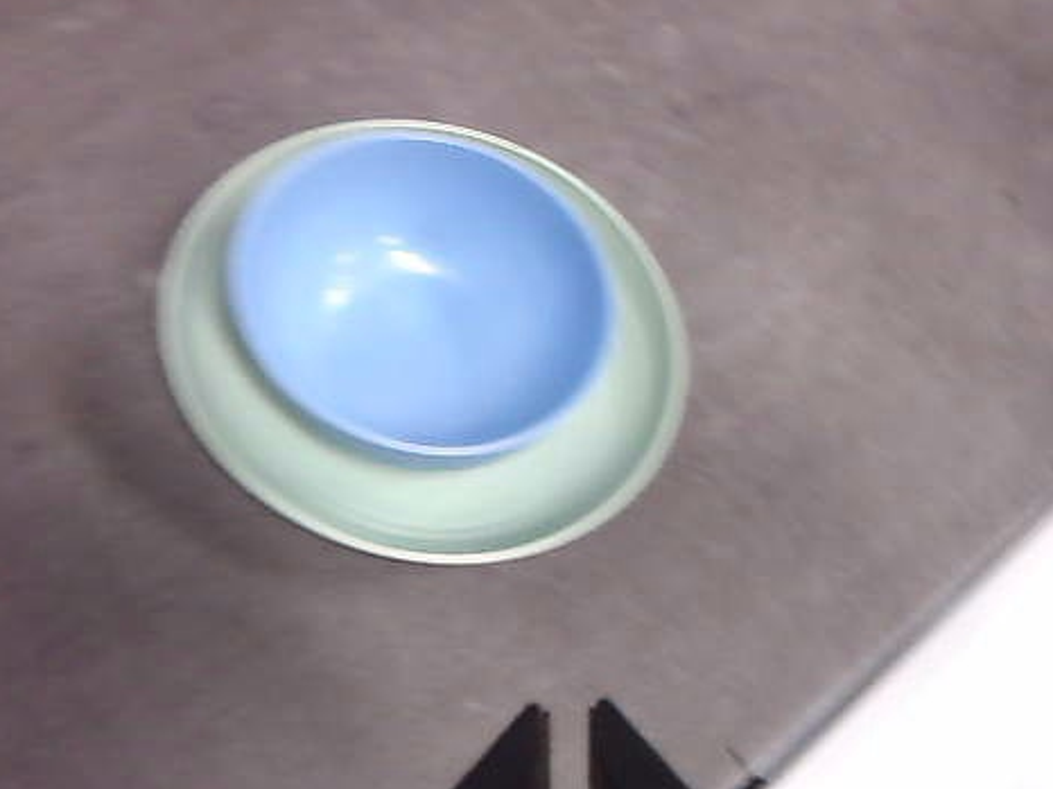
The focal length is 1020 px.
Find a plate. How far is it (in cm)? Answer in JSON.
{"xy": [507, 503], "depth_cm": 39.9}
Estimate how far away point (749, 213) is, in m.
0.50
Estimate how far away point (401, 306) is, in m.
0.43
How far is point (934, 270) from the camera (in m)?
0.51
